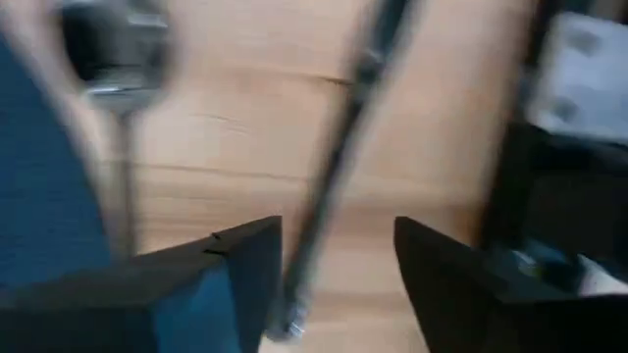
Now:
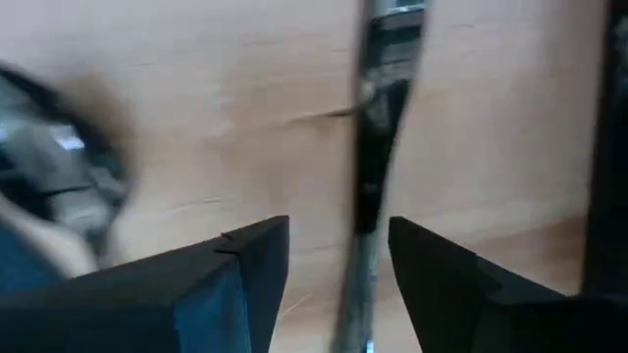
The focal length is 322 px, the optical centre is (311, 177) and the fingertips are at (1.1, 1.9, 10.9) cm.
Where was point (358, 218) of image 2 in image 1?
[328, 169]
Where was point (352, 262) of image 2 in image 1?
[315, 199]
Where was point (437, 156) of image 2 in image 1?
[390, 133]
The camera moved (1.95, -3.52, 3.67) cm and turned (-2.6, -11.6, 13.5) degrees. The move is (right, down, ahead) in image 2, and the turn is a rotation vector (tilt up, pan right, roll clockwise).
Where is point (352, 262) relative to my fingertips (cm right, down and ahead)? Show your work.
Match in image 1: (315, 199)
Lens distortion: small
Without the rotation = (315, 199) rotated by (2.6, 11.6, -13.5) degrees = (384, 175)
Parallax in y = 175 − 262 = -87 px
Pixels from centre = 175 − 177 = -2 px
Depth = (focal length × move down − pixels from centre × move ahead) / parallax = (322 × (-3.52) − (-2) × 3.67) / (-87) = (-1133.44 − (-7.34)) / (-87) = -1126.1 / (-87) = 12.9 cm
Right of the camera = (x − centre x) × depth / focal length = (352 − 311) × 12.9 / 322 = 1.6 cm
Down from the camera = (y − centre y) × depth / focal length = (262 − 177) × 12.9 / 322 = 3.4 cm
From the fingertips = (right, down, depth) − fingertips = (1.6, 3.4, 12.9) − (1.1, 1.9, 10.9) = (0.5, 1.5, 2.0) cm
Between the fingers? no
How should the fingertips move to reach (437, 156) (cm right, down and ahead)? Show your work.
Match in image 1: (390, 133)
Lens distortion: small
Without the rotation = (390, 133) rotated by (2.6, 11.6, -13.5) degrees = (448, 88)
Parallax in y = 88 − 156 = -68 px
Pixels from centre = 88 − 177 = -89 px
Depth = (focal length × move down − pixels from centre × move ahead) / parallax = (322 × (-3.52) − (-89) × 3.67) / (-68) = (-1133.44 − (-326.63)) / (-68) = -806.81 / (-68) = 11.9 cm
Right of the camera = (x − centre x) × depth / focal length = (437 − 311) × 11.9 / 322 = 4.7 cm
Down from the camera = (y − centre y) × depth / focal length = (156 − 177) × 11.9 / 322 = -0.8 cm
From the fingertips = (right, down, depth) − fingertips = (4.7, -0.8, 11.9) − (1.1, 1.9, 10.9) = (3.6, -2.7, 1.0) cm
Between the fingers? no
